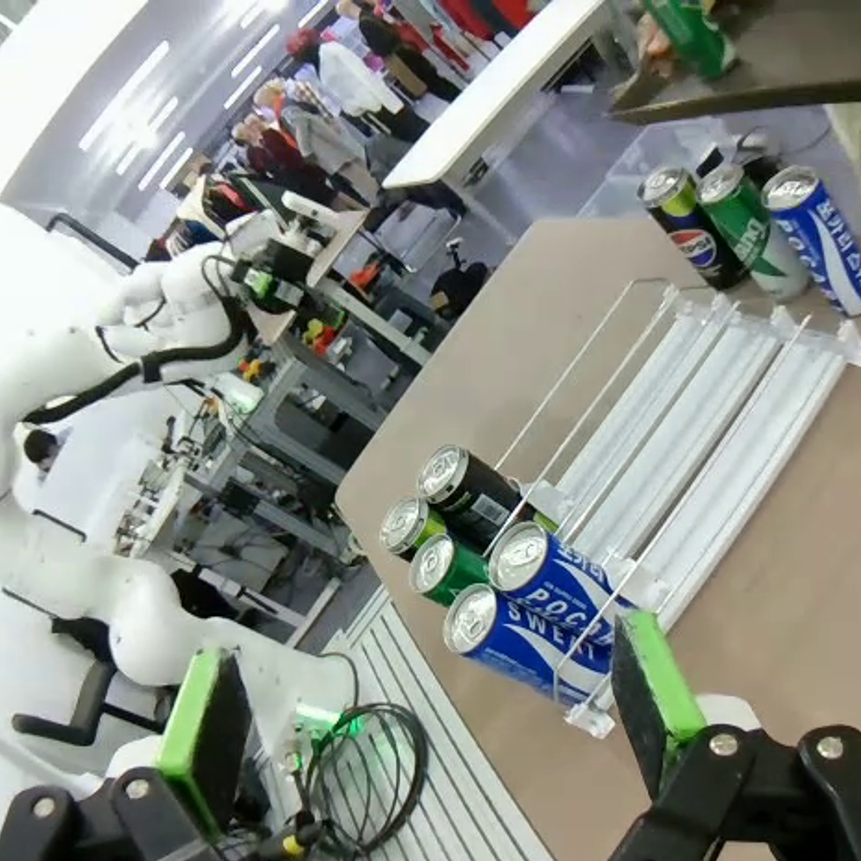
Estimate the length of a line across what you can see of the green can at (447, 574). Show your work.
Real size ≈ 4.9 cm
Edge pixels: (432, 601), (464, 547)
Size in the image = √((464 − 432)² + (601 − 547)²) = 63 px
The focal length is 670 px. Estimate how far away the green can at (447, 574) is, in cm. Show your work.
Distance = focal length × real size / size in the image = 670 × 4.9 / 63 = 52.1 cm
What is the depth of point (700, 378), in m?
0.605
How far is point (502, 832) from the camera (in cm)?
67.0
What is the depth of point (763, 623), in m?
0.439
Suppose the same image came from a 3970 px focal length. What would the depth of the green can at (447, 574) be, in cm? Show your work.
Distance = focal length × real size / size in the image = 3970 × 4.9 / 63 = 308.8 cm
